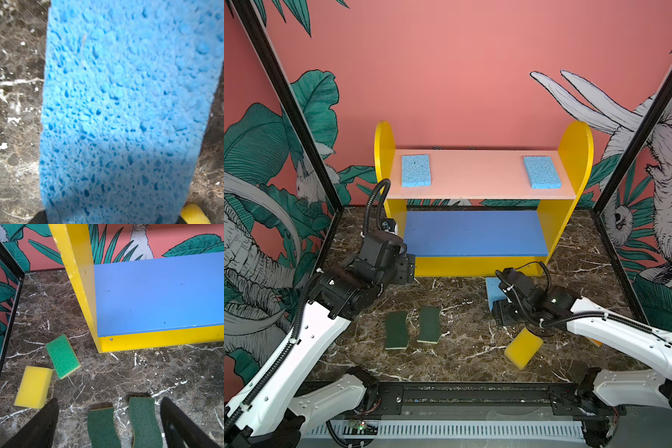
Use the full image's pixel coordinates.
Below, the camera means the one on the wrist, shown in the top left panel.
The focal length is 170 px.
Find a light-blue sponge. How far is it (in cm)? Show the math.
Location: (127, 97)
Opposite edges: (42, 111), (206, 127)
Span in pixels = √((206 − 42)² + (127 − 111)²) = 165 px
True span ≈ 7.4 cm
Depth = focal length × true span ÷ span in pixels = 170 × 7.4 ÷ 165 = 7.6 cm
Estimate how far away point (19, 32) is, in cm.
22.6
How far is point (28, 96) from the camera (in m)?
0.225
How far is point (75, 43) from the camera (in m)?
0.074
